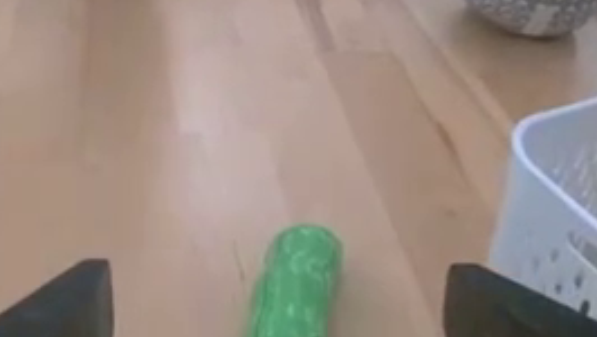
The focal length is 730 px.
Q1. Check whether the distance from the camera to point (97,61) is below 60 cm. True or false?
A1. True

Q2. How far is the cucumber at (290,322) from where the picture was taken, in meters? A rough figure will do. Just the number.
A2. 0.26

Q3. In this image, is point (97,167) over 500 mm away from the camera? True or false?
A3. False

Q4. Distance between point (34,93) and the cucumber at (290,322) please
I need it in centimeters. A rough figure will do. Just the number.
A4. 22

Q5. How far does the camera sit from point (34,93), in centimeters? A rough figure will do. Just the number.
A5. 39

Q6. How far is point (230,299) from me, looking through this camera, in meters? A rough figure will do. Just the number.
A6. 0.30

